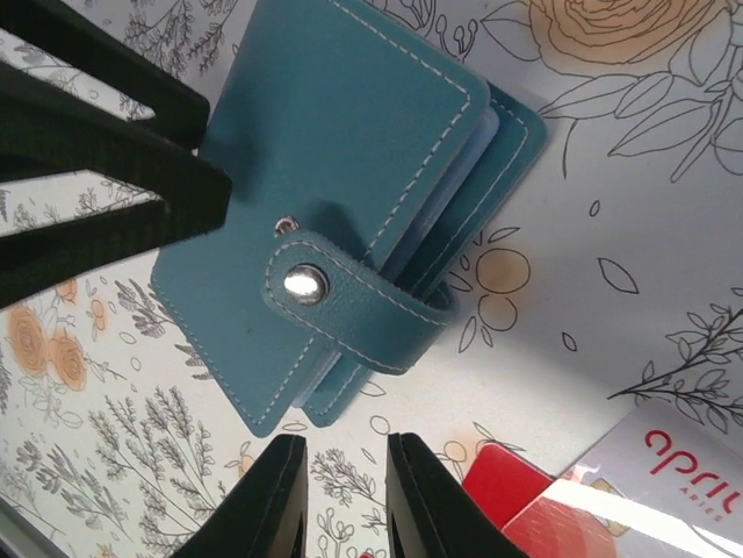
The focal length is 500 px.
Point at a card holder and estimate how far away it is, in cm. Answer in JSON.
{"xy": [353, 109], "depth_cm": 10.5}
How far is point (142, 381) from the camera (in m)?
0.21
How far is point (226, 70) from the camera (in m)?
0.15
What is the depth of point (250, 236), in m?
0.13
